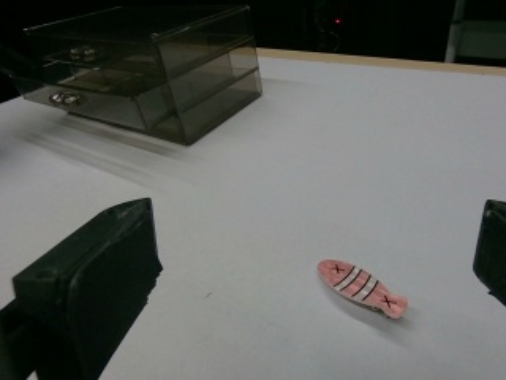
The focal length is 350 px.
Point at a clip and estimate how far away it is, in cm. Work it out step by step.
Location: (361, 285)
Endpoints: (319, 266), (405, 309)
Apparent span = sqrt((405 - 319)**2 + (309 - 266)**2) = 96 px
Real span ~ 5.3 cm
Depth = focal length * real span / apparent span = 350 * 5.3 / 96 = 19.3 cm
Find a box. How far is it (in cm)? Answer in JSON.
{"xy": [146, 67], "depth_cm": 30.5}
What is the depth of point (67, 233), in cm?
25.8
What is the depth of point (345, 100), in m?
0.384
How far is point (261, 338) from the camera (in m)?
0.174
